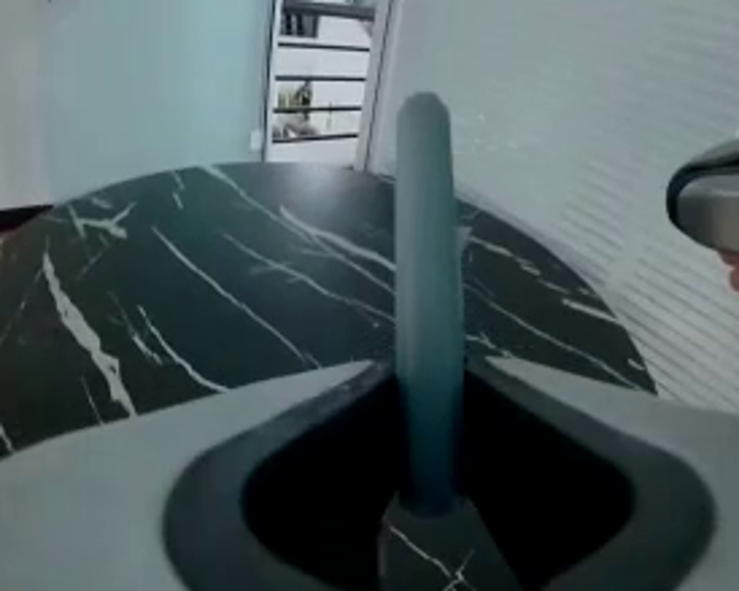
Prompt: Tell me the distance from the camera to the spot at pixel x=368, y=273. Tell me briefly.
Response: About 511 mm from the camera.

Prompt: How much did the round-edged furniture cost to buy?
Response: The photo can't tell us what it cost.

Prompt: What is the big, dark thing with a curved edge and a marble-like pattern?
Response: A table.

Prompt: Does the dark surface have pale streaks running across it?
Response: Yes, pale streaks run across the dark surface.

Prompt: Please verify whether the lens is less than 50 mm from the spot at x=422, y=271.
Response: no

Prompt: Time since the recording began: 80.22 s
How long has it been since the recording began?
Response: 80.22 s

